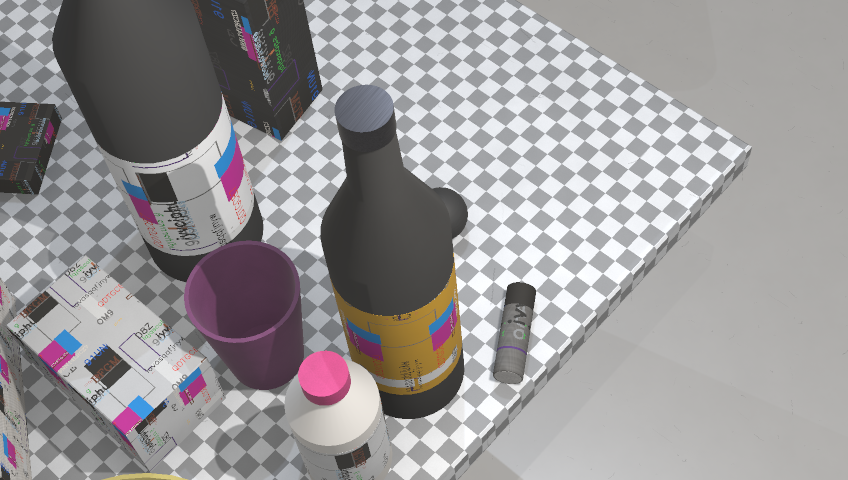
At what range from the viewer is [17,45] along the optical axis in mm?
1094

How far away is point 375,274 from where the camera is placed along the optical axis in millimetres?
730

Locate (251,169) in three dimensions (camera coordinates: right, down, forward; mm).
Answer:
(-134, -55, 1011)

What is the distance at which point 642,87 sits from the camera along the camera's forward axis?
1.027m

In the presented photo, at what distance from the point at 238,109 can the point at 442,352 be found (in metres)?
0.302

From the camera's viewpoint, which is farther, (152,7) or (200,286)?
(200,286)

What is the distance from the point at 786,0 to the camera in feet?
7.124

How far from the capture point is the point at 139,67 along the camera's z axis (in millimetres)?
759

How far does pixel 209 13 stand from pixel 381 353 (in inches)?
11.31

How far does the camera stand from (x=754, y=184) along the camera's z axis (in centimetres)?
198.7

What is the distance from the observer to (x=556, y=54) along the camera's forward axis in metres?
1.050

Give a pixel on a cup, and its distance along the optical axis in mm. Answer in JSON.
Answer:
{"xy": [248, 307], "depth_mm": 915}

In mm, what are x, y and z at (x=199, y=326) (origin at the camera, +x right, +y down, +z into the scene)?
(-143, 55, 832)

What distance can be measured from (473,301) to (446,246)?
19.8cm

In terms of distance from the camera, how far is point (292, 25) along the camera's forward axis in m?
0.958

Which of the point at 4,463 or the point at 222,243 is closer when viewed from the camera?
the point at 4,463

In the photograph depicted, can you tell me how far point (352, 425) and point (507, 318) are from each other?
16.7cm

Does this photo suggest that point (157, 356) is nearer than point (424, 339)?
No
